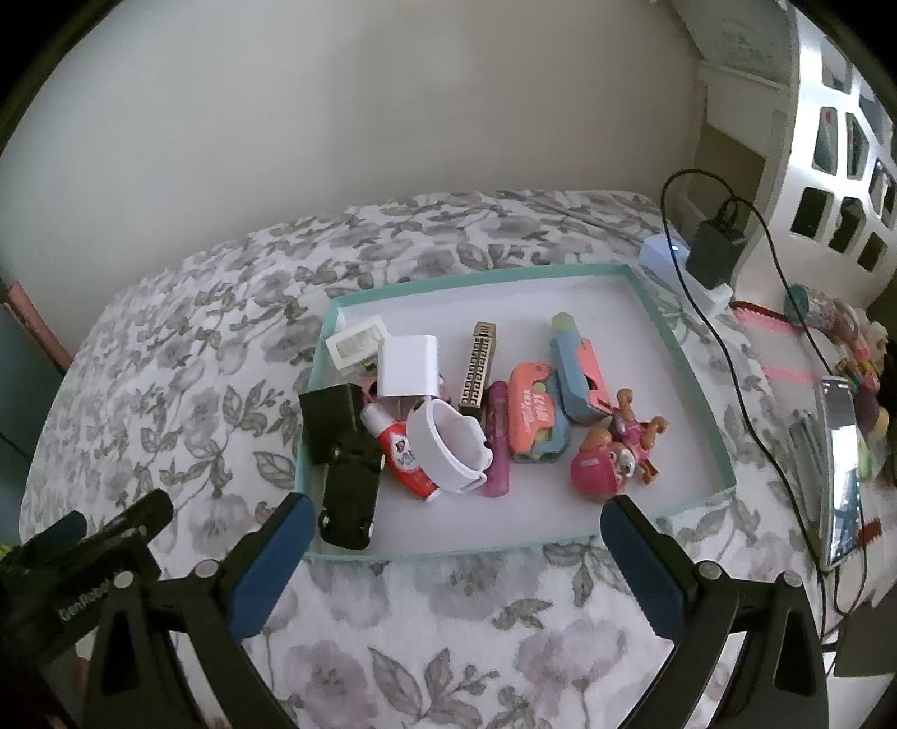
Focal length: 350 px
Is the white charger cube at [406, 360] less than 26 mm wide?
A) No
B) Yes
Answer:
A)
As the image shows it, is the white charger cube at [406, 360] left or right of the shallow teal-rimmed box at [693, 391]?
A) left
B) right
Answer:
A)
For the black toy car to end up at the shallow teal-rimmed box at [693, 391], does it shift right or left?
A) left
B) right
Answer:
B)
